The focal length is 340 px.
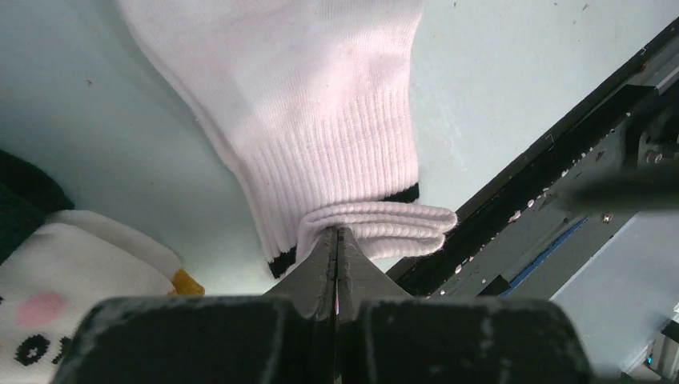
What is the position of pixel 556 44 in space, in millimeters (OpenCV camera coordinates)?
(115, -80, 182)

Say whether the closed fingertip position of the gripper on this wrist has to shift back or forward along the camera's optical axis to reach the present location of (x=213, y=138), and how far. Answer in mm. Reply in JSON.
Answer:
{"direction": "back", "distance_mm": 34}

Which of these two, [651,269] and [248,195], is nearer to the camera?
[248,195]

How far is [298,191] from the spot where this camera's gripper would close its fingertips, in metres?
0.03

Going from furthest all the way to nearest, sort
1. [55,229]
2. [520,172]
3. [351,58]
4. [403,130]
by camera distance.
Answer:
[520,172], [403,130], [351,58], [55,229]

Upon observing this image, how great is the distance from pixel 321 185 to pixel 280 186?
16mm

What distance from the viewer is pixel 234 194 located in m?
0.13

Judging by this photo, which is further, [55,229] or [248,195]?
[248,195]

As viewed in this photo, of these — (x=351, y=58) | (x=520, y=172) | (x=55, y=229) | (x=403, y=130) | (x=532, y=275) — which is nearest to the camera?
(x=55, y=229)

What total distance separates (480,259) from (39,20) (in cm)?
23.4

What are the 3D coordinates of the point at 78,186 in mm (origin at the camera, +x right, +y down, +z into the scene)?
(-82, -2, 106)

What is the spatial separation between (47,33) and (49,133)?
2.7 centimetres

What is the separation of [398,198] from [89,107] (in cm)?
11.8

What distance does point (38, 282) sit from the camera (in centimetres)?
9.4

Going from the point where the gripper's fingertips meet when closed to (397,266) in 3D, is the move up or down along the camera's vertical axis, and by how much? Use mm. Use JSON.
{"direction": "down", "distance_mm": 28}

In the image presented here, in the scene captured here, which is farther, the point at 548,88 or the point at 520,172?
the point at 520,172

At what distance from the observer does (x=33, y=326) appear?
97mm

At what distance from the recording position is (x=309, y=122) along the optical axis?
0.13 m

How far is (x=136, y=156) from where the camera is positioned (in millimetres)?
110

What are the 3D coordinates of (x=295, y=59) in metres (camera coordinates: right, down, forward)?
(-0.015, -0.045, 0.116)

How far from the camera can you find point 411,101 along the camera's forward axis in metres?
0.15

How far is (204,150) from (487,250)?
0.18 metres

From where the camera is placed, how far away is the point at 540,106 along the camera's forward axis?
0.20 m

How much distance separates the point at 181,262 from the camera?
0.432 ft

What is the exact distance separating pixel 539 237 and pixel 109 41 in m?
0.27

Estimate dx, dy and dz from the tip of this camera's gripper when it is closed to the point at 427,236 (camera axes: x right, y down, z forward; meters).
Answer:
(0.040, 0.001, 0.004)

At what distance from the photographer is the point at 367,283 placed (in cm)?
8.6
